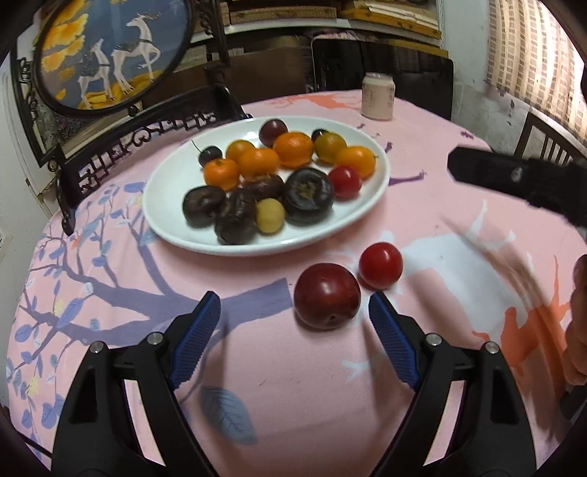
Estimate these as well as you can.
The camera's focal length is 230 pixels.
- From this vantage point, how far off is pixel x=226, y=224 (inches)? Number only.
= 6.1
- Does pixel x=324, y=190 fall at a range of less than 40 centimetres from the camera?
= Yes.
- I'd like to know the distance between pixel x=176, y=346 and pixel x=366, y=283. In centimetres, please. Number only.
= 12.5
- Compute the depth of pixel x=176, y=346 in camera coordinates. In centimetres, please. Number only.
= 7.0
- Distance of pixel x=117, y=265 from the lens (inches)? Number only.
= 6.9
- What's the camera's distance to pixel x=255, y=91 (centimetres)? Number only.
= 94.2
